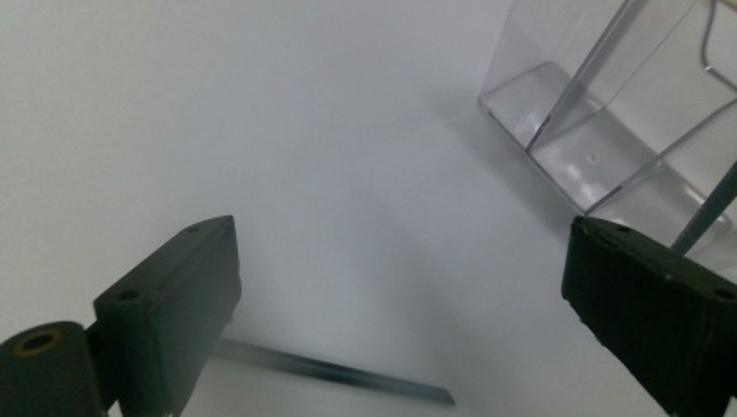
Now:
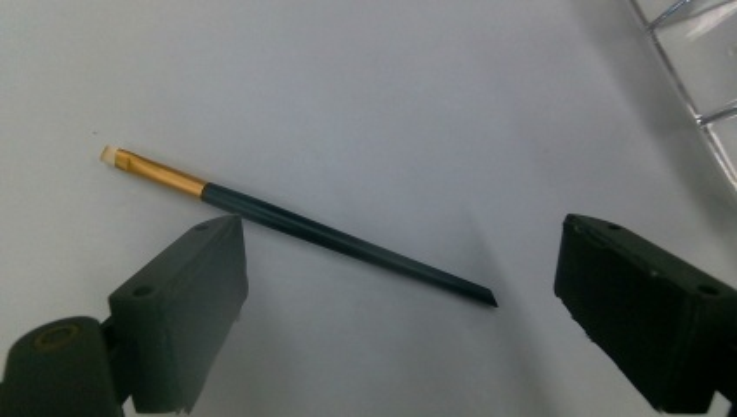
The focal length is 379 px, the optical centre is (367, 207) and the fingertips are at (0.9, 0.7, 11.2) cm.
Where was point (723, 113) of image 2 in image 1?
[597, 206]
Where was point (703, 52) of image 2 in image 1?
[567, 165]
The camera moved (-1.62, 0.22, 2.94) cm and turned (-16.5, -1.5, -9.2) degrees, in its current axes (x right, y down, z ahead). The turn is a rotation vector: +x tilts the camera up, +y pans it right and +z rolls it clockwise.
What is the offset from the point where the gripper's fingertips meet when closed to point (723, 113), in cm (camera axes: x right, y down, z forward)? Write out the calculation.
Same point in image 1: (597, 206)
Lens distortion: small
With the camera's turn undone = (597, 206) rotated by (16.5, 1.5, 9.2) degrees = (624, 134)
Parallax in x = 624 - 723 = -99 px
Pixels from centre = 624 - 367 = 257 px
Depth = (focal length × move right - pixels from centre × move ahead) / parallax = (379 × (-1.62) - 257 × 2.94) / (-99) = (-613.98 - 755.58) / (-99) = -1369.56 / (-99) = 13.8 cm
Right of the camera ≈ 13.1 cm
Down from the camera ≈ -3.5 cm
From the fingertips = (right, down, depth) - fingertips = (13.1, -3.5, 13.8) - (0.9, 0.7, 11.2) = (12.2, -4.2, 2.6) cm
Between the fingers? no
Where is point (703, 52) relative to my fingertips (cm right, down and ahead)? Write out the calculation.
Same point in image 1: (567, 165)
Lens distortion: small
With the camera's turn undone = (567, 165) rotated by (16.5, 1.5, 9.2) degrees = (607, 84)
Parallax in x = 607 - 703 = -96 px
Pixels from centre = 607 - 367 = 240 px
Depth = (focal length × move right - pixels from centre × move ahead) / parallax = (379 × (-1.62) - 240 × 2.94) / (-96) = (-613.98 - 705.6) / (-96) = -1319.58 / (-96) = 13.7 cm
Right of the camera = (x - centre x) × depth / focal length = (703 - 367) × 13.7 / 379 = 12.1 cm
Down from the camera = (y - centre y) × depth / focal length = (52 - 207) × 13.7 / 379 = -5.6 cm
From the fingertips = (right, down, depth) - fingertips = (12.1, -5.6, 13.7) - (0.9, 0.7, 11.2) = (11.2, -6.3, 2.5) cm
Between the fingers? no
